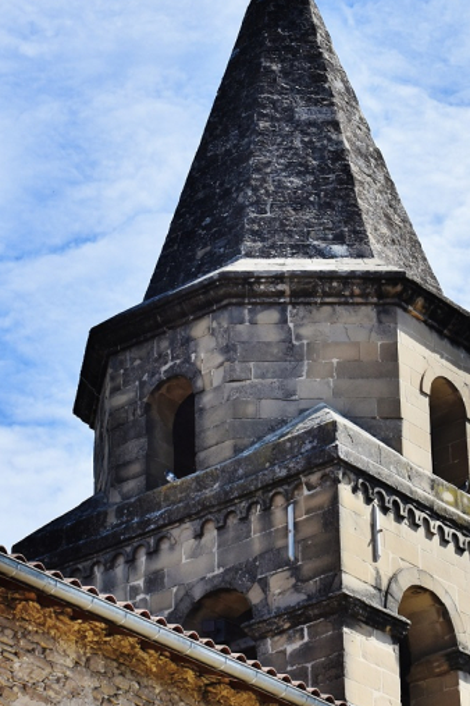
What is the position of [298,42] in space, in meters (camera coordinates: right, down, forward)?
(0.65, -3.20, 21.32)

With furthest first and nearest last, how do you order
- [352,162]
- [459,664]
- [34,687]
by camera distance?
1. [352,162]
2. [459,664]
3. [34,687]

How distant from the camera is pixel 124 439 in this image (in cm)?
1854

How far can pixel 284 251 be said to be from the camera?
18803 mm

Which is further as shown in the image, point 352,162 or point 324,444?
point 352,162

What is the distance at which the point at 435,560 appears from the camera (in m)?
17.1

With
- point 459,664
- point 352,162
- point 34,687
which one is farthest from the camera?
point 352,162

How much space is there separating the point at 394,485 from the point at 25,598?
6.29 metres

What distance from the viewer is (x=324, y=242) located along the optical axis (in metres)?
18.9

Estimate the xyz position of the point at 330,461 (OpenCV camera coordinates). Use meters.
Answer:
(0.76, 0.87, 16.63)

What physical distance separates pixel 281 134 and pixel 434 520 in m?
4.76

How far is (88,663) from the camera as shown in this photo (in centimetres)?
1147

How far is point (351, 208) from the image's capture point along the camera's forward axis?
1929 centimetres

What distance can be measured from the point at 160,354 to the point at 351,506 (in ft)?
9.19

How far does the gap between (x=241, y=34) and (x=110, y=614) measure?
11580 millimetres

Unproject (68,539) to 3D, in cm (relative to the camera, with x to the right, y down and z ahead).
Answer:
(-145, 163, 1822)

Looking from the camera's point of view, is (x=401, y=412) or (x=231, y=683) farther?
(x=401, y=412)

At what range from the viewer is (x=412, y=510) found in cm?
1713

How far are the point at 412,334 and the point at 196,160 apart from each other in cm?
367

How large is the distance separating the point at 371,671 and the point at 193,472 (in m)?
2.88

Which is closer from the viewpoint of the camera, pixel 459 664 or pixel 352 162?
pixel 459 664

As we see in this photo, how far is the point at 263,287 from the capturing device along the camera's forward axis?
18.2m

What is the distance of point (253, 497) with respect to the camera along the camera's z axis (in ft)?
55.9
